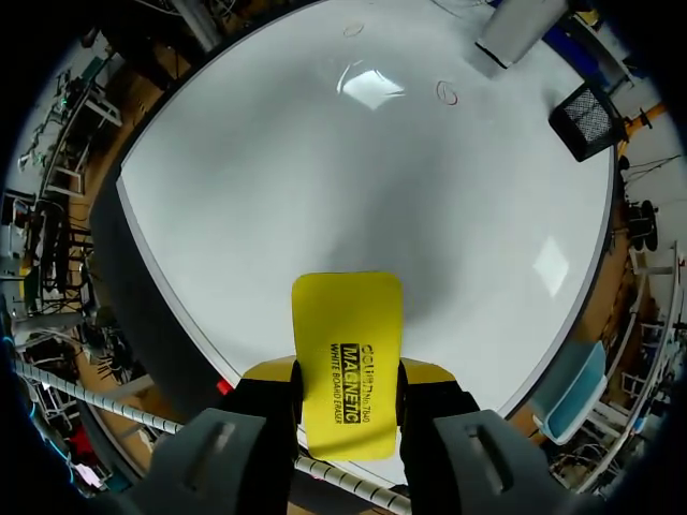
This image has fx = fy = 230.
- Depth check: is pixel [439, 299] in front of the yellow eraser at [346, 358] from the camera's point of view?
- No
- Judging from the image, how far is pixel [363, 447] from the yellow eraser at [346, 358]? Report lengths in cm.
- 5.3 centimetres
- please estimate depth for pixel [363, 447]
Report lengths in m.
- 0.085 metres
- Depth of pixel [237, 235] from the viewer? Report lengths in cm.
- 17.0 centimetres
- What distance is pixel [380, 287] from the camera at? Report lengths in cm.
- 9.1 centimetres
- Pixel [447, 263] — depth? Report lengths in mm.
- 161 millimetres
